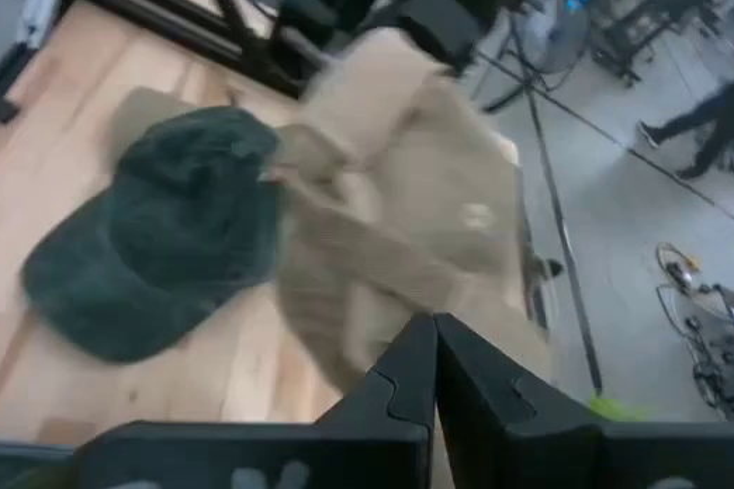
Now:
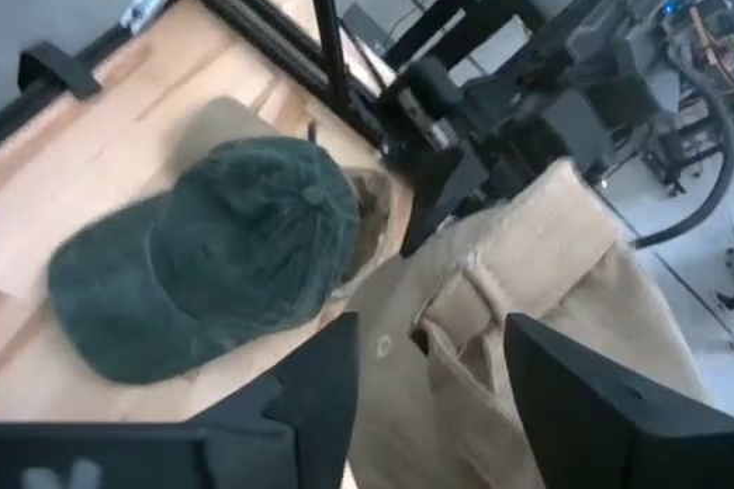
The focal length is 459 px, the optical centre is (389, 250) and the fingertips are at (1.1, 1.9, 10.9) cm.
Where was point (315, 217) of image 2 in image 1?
[246, 168]
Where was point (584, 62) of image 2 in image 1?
out of view
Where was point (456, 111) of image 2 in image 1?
[336, 30]
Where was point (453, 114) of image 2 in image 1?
[335, 33]
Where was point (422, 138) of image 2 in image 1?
[317, 65]
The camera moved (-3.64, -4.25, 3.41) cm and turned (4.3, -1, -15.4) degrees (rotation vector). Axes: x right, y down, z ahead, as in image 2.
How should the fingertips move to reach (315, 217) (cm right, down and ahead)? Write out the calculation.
In image 1: (246, 168)
Lens distortion: small
Without the rotation = (246, 168) rotated by (-4.3, 1, 15.4) degrees = (278, 170)
Disparity in y = 170 - 217 = -47 px
Pixels from centre = 170 - 250 = -80 px
Depth = (focal length * move down - pixels from centre * move ahead) / disparity = (459 * (-4.25) - (-80) * 3.41) / (-47) = (-1950.75 - (-272.8)) / (-47) = -1677.95 / (-47) = 35.7 cm
Right of the camera = (x - centre x) * depth / focal length = (315 - 389) * 35.7 / 459 = -5.8 cm
Down from the camera = (y - centre y) * depth / focal length = (217 - 250) * 35.7 / 459 = -2.6 cm
Offset = (right, down, depth) - fingertips = (-5.8, -2.6, 35.7) - (1.1, 1.9, 10.9) = (-6.9, -4.5, 24.8) cm
Would closing now pinch that exact spot? no
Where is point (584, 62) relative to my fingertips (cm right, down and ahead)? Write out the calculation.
In image 1: out of view, so can't triangulate
Depth by eye ~ 30.0 cm
Right of the camera ~ 12.9 cm
Down from the camera ~ -12.4 cm
Offset = (right, down, depth) - fingertips = (12.9, -12.4, 30.0) - (1.1, 1.9, 10.9) = (11.8, -14.3, 19.1) cm
Would closing now pinch that exact spot? no
